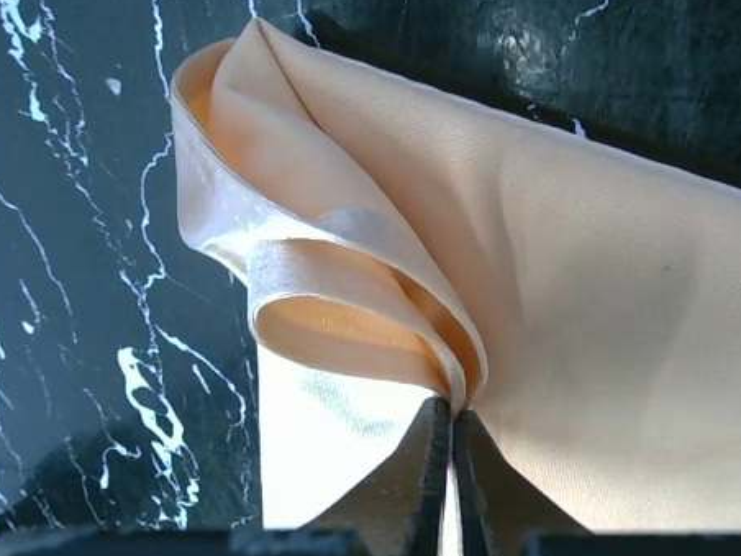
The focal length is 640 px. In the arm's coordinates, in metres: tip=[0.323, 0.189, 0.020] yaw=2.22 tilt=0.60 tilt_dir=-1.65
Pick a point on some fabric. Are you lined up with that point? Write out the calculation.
Fabric: at (689, 355)
Going straight down, the gripper lands at: (464, 406)
Error right in the image ~ 0.049 m
Error up in the image ~ 0.027 m
Image right, in the arm's axes = (cos(yaw), sin(yaw)) = (cos(2.22), sin(2.22)) = (-0.605, 0.797)
Image up, in the arm's axes = (-sin(yaw), cos(yaw)) = (-0.797, -0.605)
Move = error right * image right + error up * image up = 0.049 * (-0.605, 0.797) + 0.027 * (-0.797, -0.605) = (-0.051, 0.023) m
Goal = tip + move = (0.323, 0.189) + (-0.051, 0.023) = (0.272, 0.212) m
Length of the move = sqrt((-0.051)**2 + 0.023**2) = 0.056 m
Lined up (within 0.02 m)? 0.056 >= 0.02, so no
